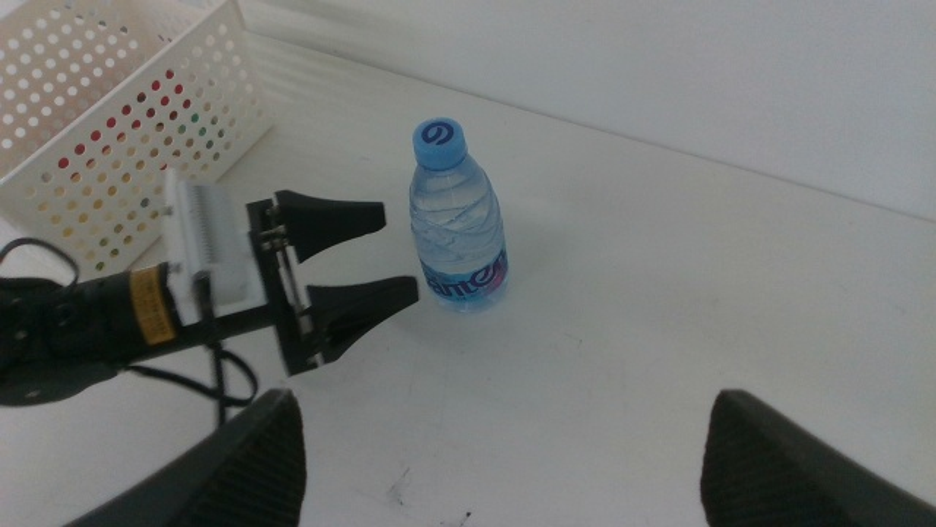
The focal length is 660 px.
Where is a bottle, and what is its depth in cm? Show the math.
Location: (457, 220)
Endpoints: (411, 219), (499, 207)
Apparent size = sqrt((499 - 411)**2 + (219 - 207)**2) = 89 px
Actual size ~ 6.1 cm
Distance = focal length * actual size / apparent size = 660 * 6.1 / 89 = 45.2 cm
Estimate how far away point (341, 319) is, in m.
0.407
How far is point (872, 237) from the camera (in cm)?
53.7
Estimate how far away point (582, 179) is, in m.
0.603
